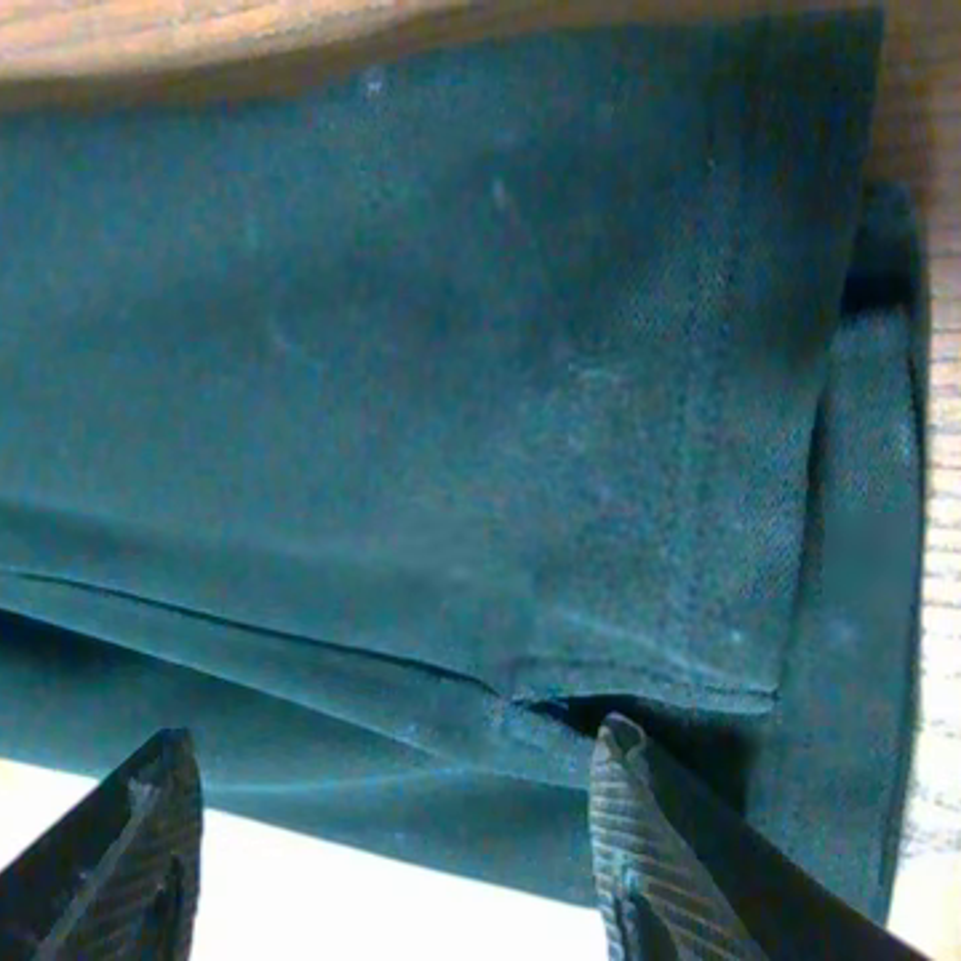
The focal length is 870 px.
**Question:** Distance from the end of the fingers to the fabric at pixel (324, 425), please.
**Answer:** Roughly 8.6 centimeters

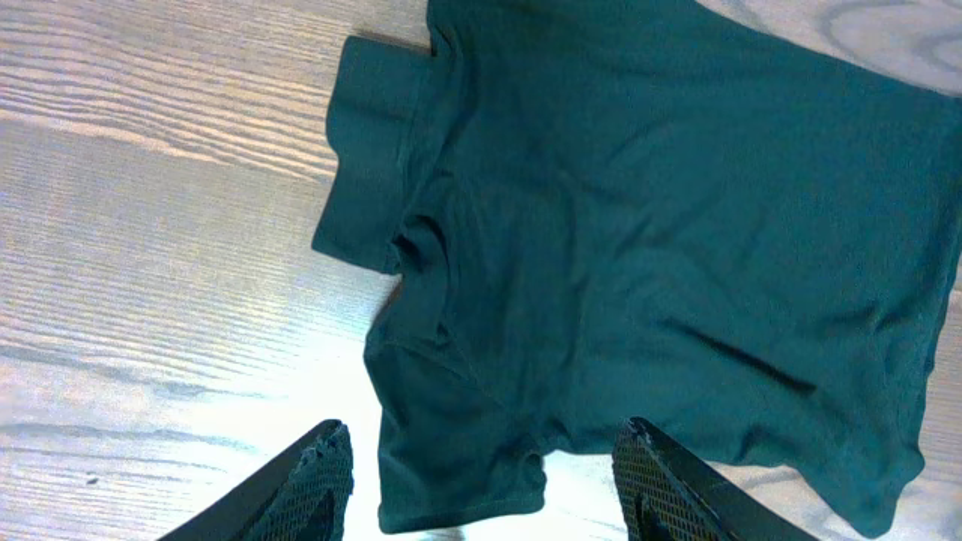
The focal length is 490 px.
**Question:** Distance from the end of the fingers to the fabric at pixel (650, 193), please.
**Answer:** Roughly 39.8 centimeters

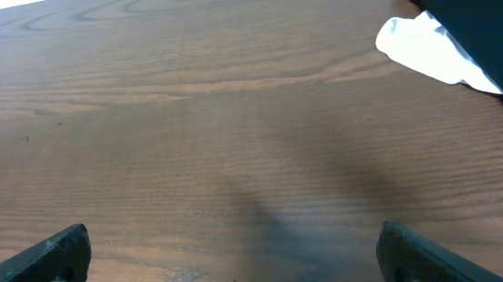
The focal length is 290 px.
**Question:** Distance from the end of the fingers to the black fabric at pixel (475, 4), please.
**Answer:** Roughly 33.9 centimeters

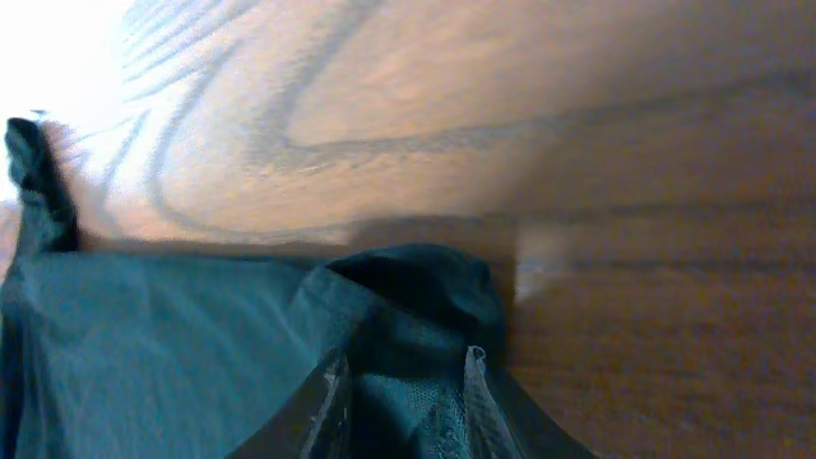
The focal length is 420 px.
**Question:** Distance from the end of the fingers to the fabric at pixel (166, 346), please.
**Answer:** Roughly 16.0 centimeters

